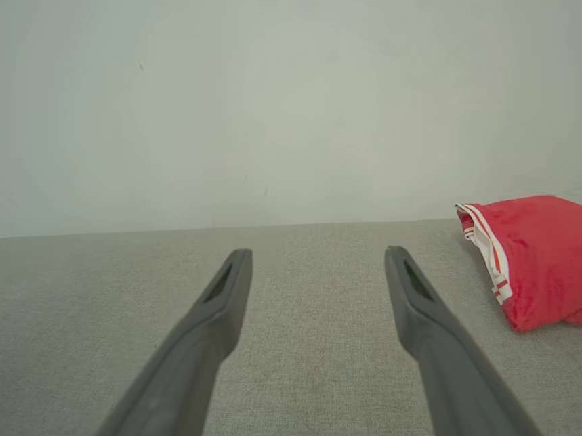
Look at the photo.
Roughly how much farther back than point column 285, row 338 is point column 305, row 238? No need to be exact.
174 mm

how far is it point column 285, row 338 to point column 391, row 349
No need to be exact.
86 mm

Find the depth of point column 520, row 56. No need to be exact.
523 mm

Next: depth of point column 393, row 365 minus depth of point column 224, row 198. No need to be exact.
-472 mm

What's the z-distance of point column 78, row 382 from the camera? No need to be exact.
258 mm

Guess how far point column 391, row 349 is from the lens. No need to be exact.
243 mm

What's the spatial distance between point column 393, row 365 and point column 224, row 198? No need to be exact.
536 mm

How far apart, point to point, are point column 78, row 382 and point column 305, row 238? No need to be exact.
277 mm

